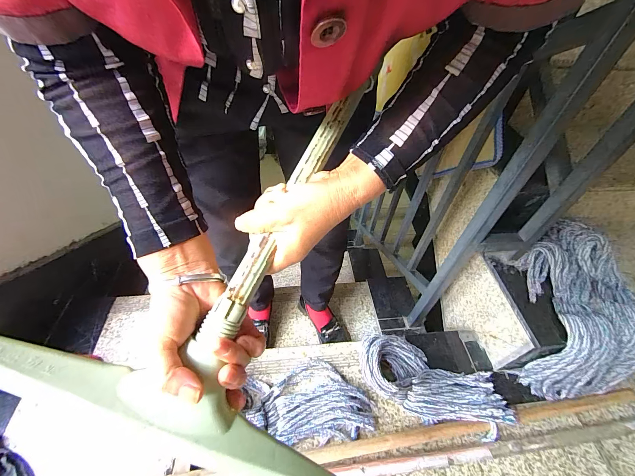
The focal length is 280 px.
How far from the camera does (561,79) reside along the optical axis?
386 millimetres

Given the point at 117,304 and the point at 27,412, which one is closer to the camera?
the point at 27,412

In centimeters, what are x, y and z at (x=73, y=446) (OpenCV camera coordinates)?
(-46.3, 39.5, 53.3)

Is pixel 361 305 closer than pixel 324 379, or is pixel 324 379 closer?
pixel 324 379

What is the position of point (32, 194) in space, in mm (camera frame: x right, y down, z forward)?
(-796, -122, 785)

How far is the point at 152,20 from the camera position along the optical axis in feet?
0.554

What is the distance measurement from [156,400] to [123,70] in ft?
0.878

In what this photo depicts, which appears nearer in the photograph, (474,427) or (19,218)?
(474,427)

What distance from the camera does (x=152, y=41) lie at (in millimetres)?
188

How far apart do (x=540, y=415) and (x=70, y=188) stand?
1427mm

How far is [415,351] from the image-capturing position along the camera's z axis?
67.1 centimetres

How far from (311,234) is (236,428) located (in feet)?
0.580

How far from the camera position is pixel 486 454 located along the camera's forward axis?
0.540m

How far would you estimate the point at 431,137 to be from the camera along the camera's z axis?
0.827ft

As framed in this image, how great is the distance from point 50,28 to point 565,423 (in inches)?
38.84

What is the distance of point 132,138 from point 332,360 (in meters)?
0.607

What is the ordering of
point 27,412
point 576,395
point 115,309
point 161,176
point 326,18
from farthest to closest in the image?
point 115,309 > point 576,395 > point 27,412 > point 161,176 > point 326,18

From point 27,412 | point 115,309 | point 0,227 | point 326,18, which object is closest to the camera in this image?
point 326,18

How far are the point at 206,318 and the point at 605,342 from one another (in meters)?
0.723

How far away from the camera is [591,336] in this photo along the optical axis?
1.762 ft

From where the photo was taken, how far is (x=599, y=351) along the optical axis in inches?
20.98

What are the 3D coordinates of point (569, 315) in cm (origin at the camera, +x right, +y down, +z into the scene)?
(50.4, 15.5, 56.2)

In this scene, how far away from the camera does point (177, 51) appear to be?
0.196m
